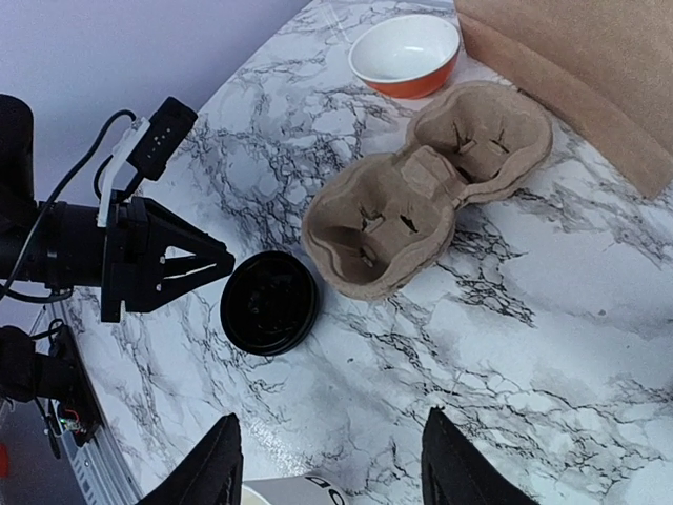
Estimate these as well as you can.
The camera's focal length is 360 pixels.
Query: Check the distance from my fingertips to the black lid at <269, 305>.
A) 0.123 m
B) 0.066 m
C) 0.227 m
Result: C) 0.227 m
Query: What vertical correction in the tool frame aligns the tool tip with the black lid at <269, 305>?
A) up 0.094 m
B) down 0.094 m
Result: B) down 0.094 m
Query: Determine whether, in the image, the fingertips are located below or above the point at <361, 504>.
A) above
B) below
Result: A) above
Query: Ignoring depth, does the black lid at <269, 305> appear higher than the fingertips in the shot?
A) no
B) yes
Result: B) yes
